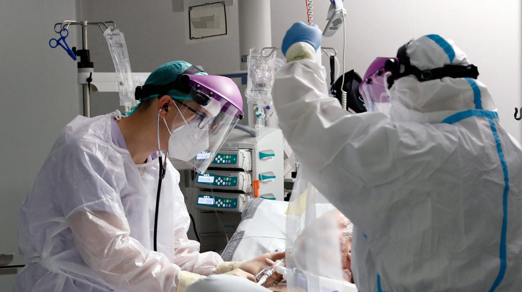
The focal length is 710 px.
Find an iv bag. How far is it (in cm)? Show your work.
Position in the image: (121, 67)
Endpoints: (109, 27), (128, 111)
Apparent size = √((128 − 109)² + (111 − 27)²) = 86 px
True size ≈ 32.1 cm
Distance = focal length × true size ÷ apparent size = 710 × 32.1 ÷ 86 = 265.0 cm
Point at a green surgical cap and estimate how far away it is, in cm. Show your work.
Position in the image: (166, 78)
Endpoints: (128, 113), (190, 63)
Apparent size = √((190 − 128)² + (113 − 63)²) = 80 px
True size ≈ 22.8 cm
Distance = focal length × true size ÷ apparent size = 710 × 22.8 ÷ 80 = 202.3 cm
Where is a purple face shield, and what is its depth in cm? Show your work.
Position in the image: (210, 113)
Endpoints: (203, 172), (212, 75)
Apparent size = √((212 − 203)² + (172 − 75)²) = 97 px
True size ≈ 28.0 cm
Distance = focal length × true size ÷ apparent size = 710 × 28.0 ÷ 97 = 204.9 cm
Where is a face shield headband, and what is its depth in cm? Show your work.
Position in the image: (424, 75)
Endpoints: (385, 65), (477, 73)
Apparent size = √((477 − 385)² + (73 − 65)²) = 92 px
True size ≈ 20.9 cm
Distance = focal length × true size ÷ apparent size = 710 × 20.9 ÷ 92 = 161.3 cm
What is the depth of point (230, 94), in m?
2.038
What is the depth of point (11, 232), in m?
2.817
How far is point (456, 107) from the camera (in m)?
1.574
